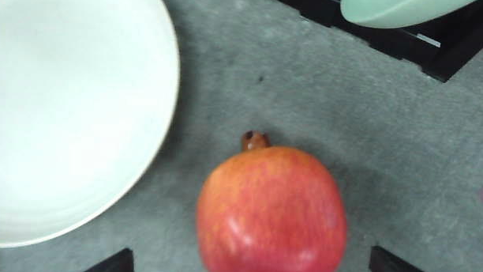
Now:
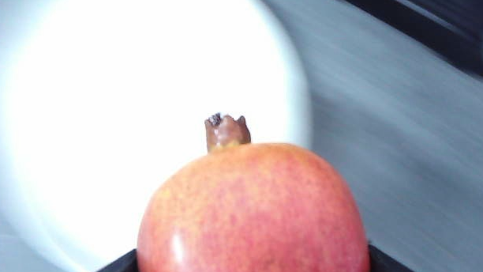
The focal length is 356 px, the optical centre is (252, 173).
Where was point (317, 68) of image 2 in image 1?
[193, 26]
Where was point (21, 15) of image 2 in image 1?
out of view
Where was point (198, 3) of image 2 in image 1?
out of view
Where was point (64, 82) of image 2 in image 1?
out of view
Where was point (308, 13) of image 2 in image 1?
out of view
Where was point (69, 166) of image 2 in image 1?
out of view
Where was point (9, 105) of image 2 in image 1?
out of view
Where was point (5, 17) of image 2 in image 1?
out of view
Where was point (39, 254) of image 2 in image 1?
out of view
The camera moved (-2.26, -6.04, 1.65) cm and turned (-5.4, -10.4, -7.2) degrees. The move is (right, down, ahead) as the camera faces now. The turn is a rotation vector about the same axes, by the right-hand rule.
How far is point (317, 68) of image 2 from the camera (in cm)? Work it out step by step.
Match in image 1: (193, 26)
Lens distortion: small
Corrected for the turn = (193, 26) rotated by (5.4, 10.4, 7.2) degrees = (279, -16)
Disparity in y = -16 - 68 = -84 px
Pixels from centre = -16 - 173 = -189 px
Depth = (focal length * move down - pixels from centre * move ahead) / disparity = (356 * (-6.04) - (-189) * 1.65) / (-84) = (-2150.24 - (-311.85)) / (-84) = -1838.39 / (-84) = 21.9 cm
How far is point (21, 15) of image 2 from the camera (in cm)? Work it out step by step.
Match in image 1: out of view, so can't triangulate
Estimated depth: about 26.8 cm
